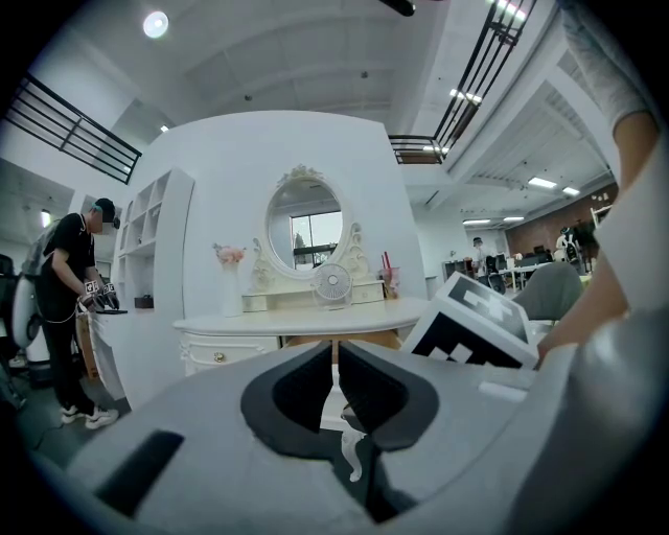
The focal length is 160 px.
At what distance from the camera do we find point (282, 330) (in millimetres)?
414

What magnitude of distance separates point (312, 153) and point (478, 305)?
1.185 metres

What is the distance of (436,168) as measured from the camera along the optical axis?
8.059 ft

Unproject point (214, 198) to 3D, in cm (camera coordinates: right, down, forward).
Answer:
(-90.5, -50.3, 96.5)

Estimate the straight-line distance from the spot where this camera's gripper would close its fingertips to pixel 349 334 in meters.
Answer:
0.311

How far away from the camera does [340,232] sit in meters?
0.859

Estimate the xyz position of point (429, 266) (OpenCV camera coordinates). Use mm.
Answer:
(2233, 51, 3447)

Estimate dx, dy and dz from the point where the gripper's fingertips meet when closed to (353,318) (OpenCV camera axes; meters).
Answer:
(0.045, 0.101, 0.332)

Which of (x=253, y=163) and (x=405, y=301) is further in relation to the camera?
(x=253, y=163)

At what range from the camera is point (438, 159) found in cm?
256.8

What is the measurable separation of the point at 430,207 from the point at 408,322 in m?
4.242

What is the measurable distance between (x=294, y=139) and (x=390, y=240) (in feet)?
3.277

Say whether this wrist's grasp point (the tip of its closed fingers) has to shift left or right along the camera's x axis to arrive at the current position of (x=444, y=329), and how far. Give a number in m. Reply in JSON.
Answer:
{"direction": "right", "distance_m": 0.049}

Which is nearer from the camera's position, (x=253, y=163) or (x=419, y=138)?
(x=253, y=163)

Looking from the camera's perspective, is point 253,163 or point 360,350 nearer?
point 360,350

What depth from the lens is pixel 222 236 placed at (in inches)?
35.66

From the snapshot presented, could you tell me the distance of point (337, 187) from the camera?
2.895 feet

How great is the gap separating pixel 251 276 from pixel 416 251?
0.953 meters

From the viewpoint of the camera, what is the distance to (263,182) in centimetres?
92.4

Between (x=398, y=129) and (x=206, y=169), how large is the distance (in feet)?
16.310

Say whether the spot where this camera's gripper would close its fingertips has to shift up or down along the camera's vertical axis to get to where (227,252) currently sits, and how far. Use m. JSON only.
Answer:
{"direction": "up", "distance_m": 0.107}

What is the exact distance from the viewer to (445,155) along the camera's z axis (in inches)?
100.38

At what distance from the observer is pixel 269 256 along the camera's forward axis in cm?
85.4

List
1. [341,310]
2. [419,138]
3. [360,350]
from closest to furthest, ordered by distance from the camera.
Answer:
[360,350], [341,310], [419,138]

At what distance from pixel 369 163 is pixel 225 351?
120.9 centimetres

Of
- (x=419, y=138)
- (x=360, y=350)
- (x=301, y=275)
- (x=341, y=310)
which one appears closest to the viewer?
(x=360, y=350)

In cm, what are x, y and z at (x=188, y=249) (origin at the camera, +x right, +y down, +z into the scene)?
(-112.9, -12.1, 95.6)
